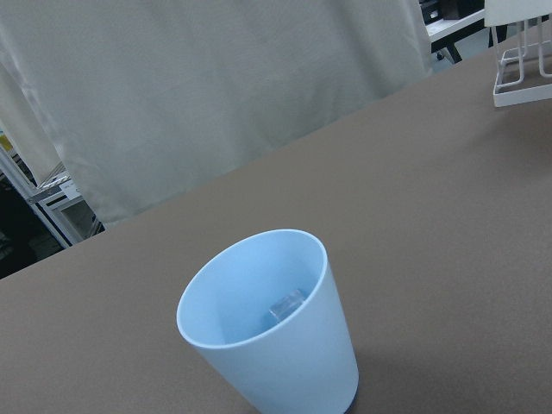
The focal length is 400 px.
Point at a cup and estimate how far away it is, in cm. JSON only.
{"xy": [260, 310], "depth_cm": 23.3}
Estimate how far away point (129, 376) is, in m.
0.293
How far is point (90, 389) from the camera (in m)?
0.298
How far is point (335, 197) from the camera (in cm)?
38.8
